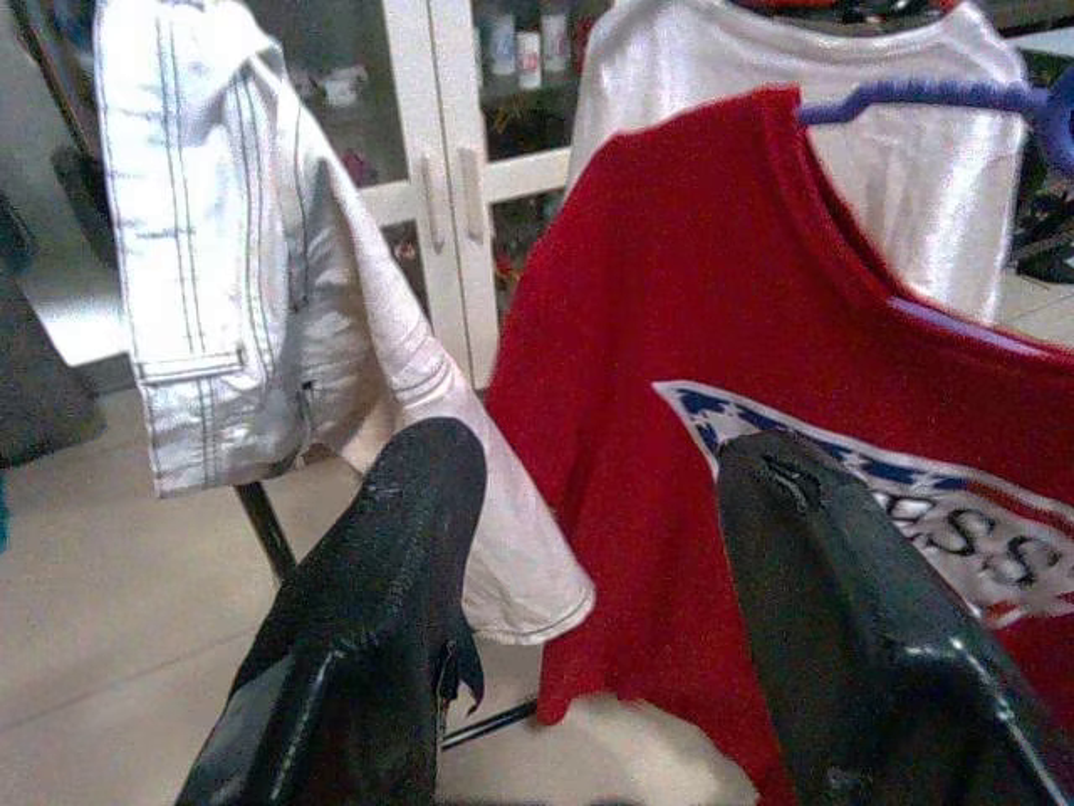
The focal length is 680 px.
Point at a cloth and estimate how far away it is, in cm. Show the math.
Location: (281, 336)
Edges: (148, 424), (403, 275)
Size in pixels = √((403 - 148)² + (424 - 275)²) = 295 px
Physical size ≈ 14.9 cm
Distance = focal length × physical size / size in pixels = 680 × 14.9 / 295 = 34.3 cm
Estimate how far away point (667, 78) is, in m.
0.527
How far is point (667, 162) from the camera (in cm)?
31.6
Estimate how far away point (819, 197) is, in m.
0.278
